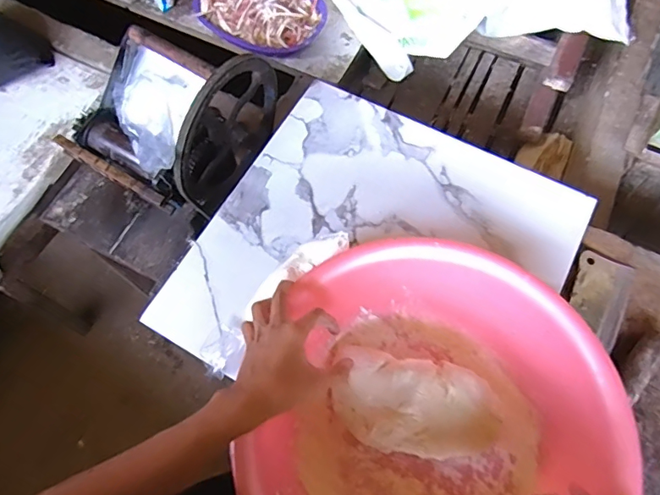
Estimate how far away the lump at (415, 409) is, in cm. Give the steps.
Opposite edges: (330, 391), (500, 423)
True size ≈ 20.7 cm
Apparent size = sqrt((500 - 330)^2 + (423 - 391)^2) = 173 px
Focal length ≈ 490 px
Distance = focal length * true size / apparent size = 490 * 20.7 / 173 = 58.6 cm
